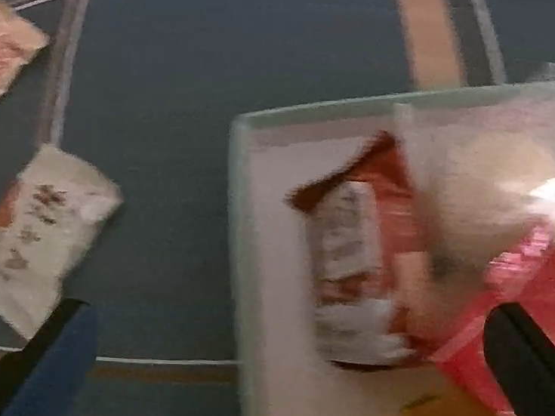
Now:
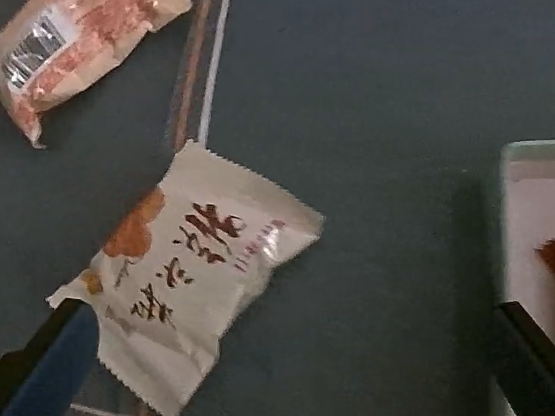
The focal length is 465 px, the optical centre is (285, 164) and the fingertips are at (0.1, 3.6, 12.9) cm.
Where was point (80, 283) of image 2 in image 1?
out of view
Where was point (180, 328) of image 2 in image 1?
[34, 274]
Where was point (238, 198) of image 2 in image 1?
[68, 178]
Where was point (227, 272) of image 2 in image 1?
[59, 231]
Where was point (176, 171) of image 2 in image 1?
[32, 164]
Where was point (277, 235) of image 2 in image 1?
[91, 201]
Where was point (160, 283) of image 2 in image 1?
[20, 243]
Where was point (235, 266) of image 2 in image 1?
[63, 226]
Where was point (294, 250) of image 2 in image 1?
[106, 211]
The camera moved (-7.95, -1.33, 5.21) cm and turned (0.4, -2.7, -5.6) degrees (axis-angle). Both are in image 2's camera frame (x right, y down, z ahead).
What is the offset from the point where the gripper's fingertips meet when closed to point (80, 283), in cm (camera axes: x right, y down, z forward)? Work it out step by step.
Match in image 1: out of view, so can't triangulate
Estimated depth ≈ 16.1 cm
Right of the camera ≈ -7.8 cm
Down from the camera ≈ 4.5 cm
Offset = (right, down, depth) - fingertips = (-7.8, 4.5, 16.1) - (0.1, 3.6, 12.9) = (-7.9, 0.9, 3.2) cm
Would the fingertips close on that exact spot? no
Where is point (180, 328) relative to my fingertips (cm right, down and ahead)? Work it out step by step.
Match in image 1: (34, 274)
Lens distortion: too large to triangulate
Estimated depth ≈ 14.6 cm
Right of the camera ≈ -3.5 cm
Down from the camera ≈ 5.5 cm
Offset = (right, down, depth) - fingertips = (-3.5, 5.5, 14.6) - (0.1, 3.6, 12.9) = (-3.6, 1.9, 1.7) cm
Would the fingertips close on that exact spot? no
